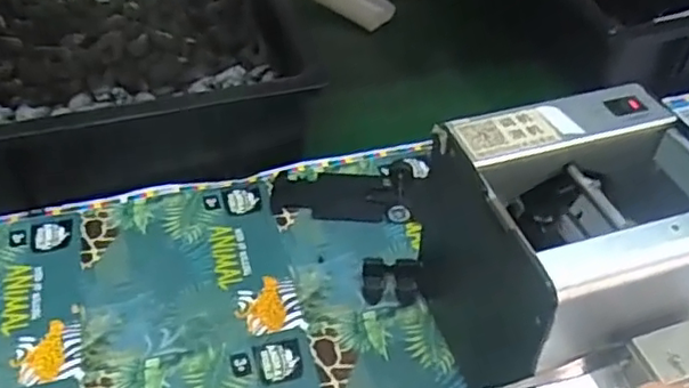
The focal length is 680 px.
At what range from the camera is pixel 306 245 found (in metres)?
0.49

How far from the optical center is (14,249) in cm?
48.8

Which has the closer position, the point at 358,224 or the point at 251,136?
the point at 358,224

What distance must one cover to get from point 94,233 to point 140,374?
131 mm

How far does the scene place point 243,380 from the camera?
0.42 meters

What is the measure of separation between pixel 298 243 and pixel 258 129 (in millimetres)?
136

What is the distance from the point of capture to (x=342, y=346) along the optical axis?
434 mm

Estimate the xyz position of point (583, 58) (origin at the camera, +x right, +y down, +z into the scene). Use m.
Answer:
(0.209, -0.118, 0.596)

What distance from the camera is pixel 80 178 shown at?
0.54 m

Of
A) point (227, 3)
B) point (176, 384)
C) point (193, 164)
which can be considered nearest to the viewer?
point (176, 384)

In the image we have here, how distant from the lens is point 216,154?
584mm

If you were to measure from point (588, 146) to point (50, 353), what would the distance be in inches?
13.62

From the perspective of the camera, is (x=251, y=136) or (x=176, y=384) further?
(x=251, y=136)

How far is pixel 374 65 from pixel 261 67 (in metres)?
0.17

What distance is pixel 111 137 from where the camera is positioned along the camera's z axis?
0.55 metres

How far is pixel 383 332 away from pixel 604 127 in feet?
0.61

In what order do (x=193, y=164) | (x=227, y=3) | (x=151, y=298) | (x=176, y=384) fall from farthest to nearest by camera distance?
(x=227, y=3), (x=193, y=164), (x=151, y=298), (x=176, y=384)

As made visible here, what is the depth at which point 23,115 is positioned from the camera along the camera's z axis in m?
0.54

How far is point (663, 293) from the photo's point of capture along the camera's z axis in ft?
1.11

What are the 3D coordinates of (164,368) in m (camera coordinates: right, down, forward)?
(-0.111, 0.108, 0.421)

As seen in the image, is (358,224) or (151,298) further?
(358,224)

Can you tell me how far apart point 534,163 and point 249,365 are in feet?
0.69

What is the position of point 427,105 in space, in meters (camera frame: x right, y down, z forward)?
(0.084, -0.090, 0.694)
